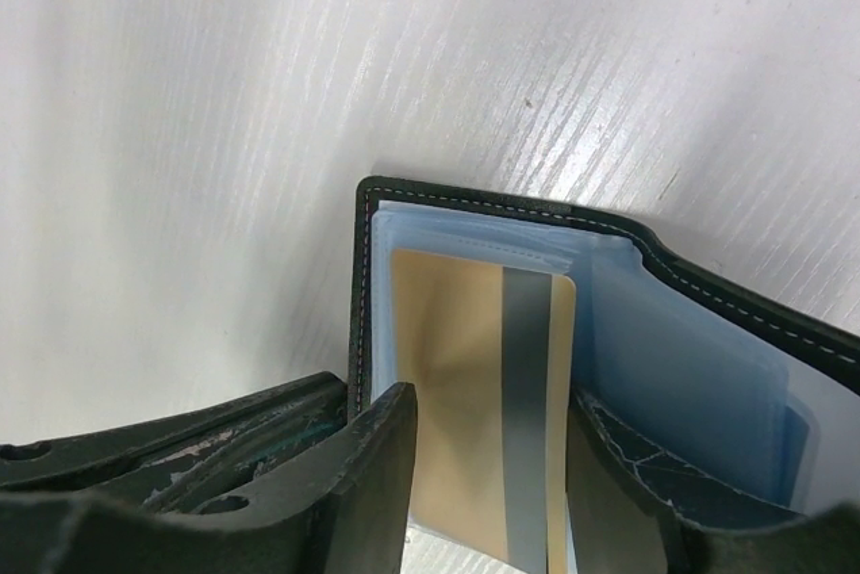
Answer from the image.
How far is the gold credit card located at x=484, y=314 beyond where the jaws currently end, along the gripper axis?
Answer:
0.4in
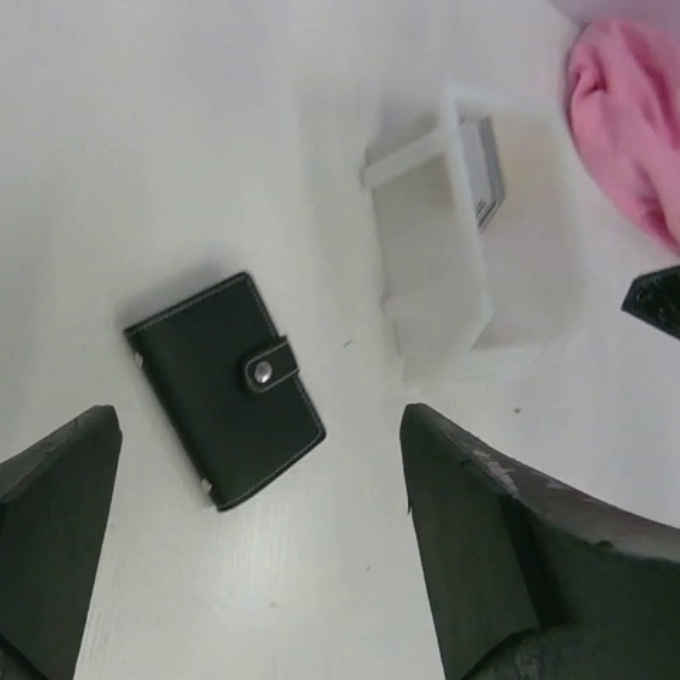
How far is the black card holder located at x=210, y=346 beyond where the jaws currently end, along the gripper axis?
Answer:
4.6in
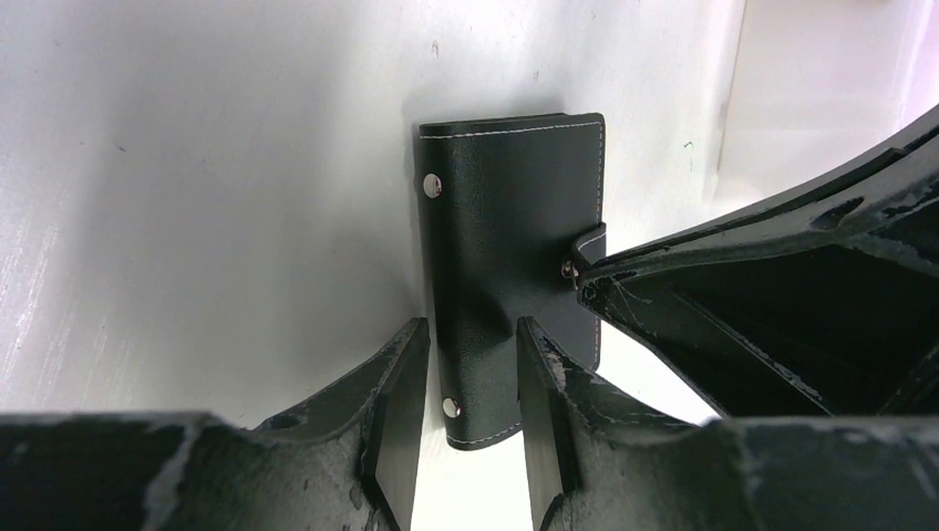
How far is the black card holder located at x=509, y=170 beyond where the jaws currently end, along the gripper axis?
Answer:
1.3in
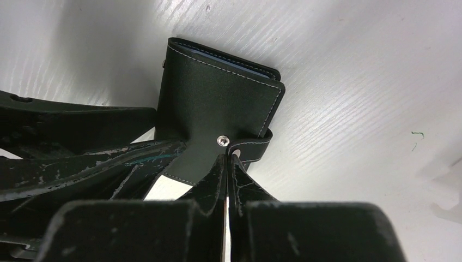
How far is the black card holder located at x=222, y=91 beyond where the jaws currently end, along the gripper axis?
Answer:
1.2in
